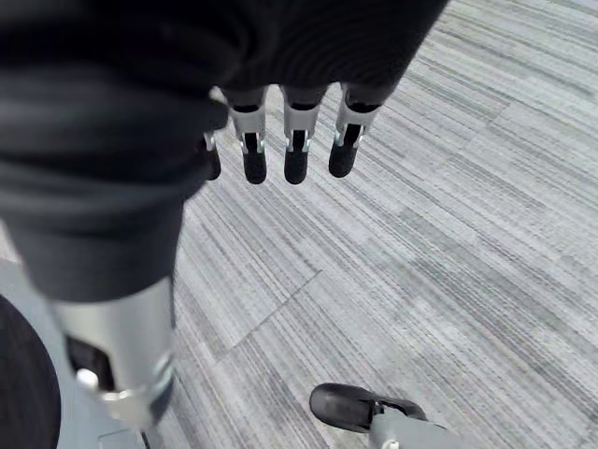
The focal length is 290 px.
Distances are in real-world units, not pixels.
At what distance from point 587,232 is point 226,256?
2.176 feet

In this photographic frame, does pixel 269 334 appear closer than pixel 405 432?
No

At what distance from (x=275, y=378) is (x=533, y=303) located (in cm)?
43.9

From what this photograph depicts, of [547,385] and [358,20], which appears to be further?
[547,385]

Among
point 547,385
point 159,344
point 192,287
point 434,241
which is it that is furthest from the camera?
point 192,287

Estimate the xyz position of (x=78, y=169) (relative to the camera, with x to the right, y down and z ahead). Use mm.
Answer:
(-38, -13, 52)

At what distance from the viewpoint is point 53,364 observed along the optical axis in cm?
46.0

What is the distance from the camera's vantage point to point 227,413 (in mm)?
511

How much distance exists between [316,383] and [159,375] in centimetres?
46.3

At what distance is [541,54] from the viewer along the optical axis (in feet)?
2.202

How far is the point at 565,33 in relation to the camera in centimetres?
67.9

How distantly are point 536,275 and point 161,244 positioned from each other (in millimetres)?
601

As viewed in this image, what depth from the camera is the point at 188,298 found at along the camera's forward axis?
2.036 ft

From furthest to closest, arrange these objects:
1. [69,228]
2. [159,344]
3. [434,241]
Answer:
[434,241]
[159,344]
[69,228]

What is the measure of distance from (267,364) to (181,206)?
0.513 m

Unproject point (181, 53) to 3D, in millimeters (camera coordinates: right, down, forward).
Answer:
(-19, -32, 51)

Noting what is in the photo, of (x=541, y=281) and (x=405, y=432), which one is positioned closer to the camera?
(x=405, y=432)

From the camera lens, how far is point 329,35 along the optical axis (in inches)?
2.56

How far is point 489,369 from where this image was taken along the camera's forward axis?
17.54 inches

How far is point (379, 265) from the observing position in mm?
545

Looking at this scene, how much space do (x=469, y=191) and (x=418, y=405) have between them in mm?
396

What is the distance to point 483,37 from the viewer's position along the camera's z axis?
0.737 m

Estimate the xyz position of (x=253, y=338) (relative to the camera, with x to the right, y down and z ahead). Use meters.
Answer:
(-0.073, 0.182, 0.550)
